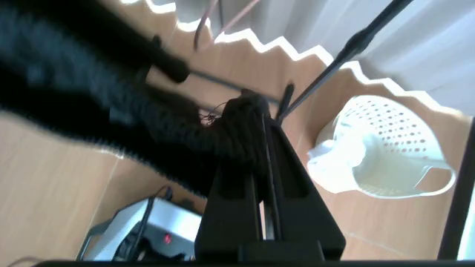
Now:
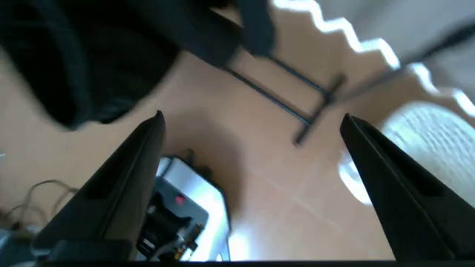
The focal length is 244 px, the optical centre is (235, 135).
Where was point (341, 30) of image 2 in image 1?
[279, 46]
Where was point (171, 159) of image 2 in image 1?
[152, 199]
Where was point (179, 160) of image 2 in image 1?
[159, 199]
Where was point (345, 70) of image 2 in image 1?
[292, 79]
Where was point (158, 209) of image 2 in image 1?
[148, 254]
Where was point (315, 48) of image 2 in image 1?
[261, 66]
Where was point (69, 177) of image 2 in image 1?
[41, 249]
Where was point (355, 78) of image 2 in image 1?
[301, 84]
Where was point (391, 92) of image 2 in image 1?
[334, 90]
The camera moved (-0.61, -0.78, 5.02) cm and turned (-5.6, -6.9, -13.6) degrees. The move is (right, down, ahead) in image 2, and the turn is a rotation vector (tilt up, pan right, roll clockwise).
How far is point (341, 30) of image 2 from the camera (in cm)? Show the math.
Same point in image 1: (279, 46)
Lens distortion: small
With the camera's turn undone = (279, 46) rotated by (5.6, 6.9, 13.6) degrees = (337, 32)
Shift in x = 337 - 341 = -4 px, too small to triangulate
Depth: about 116.2 cm
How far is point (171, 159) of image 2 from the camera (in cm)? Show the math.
Same point in image 1: (152, 199)
Lens distortion: small
With the camera's turn undone = (152, 199) rotated by (5.6, 6.9, 13.6) degrees = (175, 156)
Shift in x = 175 - 171 = 4 px, too small to triangulate
Depth: about 96.3 cm
